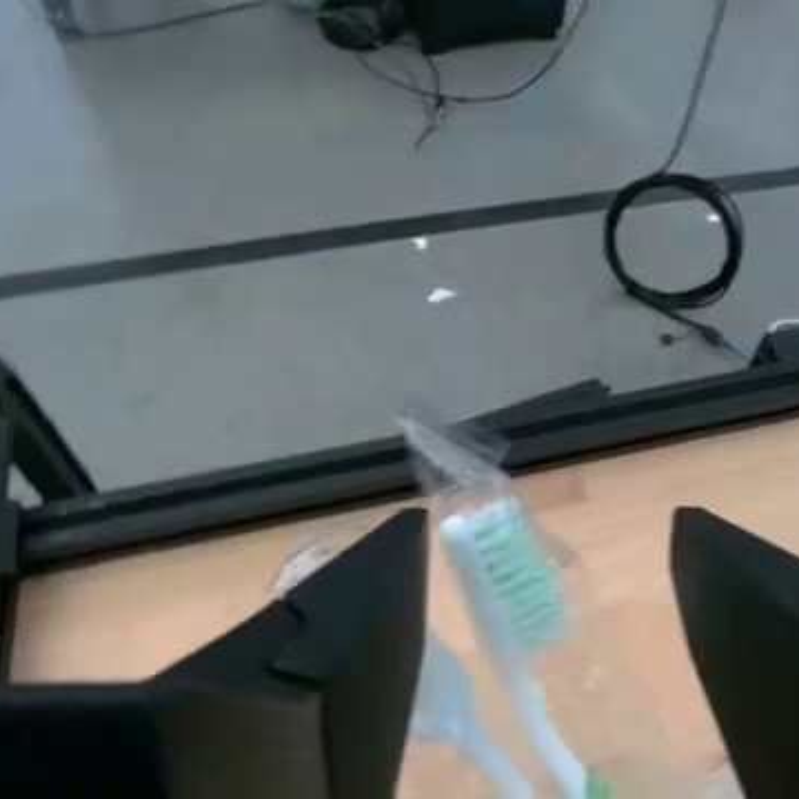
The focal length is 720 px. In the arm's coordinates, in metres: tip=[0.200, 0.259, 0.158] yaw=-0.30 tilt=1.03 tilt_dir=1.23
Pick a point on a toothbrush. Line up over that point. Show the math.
Toothbrush: at (447, 722)
Where the gripper would land: (475, 773)
Error right in the picture ≈ -0.009 m
Error up in the picture ≈ 0.016 m
Picture right, in the arm's axes = (cos(yaw), sin(yaw)) = (cos(-0.30), sin(-0.30)) = (0.955, -0.296)
Picture up, in the arm's axes = (-sin(yaw), cos(yaw)) = (0.296, 0.955)
Move = error right × picture right + error up × picture up = -0.009 × (0.955, -0.296) + 0.016 × (0.296, 0.955) = (-0.004, 0.018) m
Target = tip + move = (0.200, 0.259) + (-0.004, 0.018) = (0.196, 0.277) m
Length of the move = √((-0.004)² + 0.018²) = 0.018 m
Lined up before the move (within 0.02 m)? 0.018 < 0.02, so yes
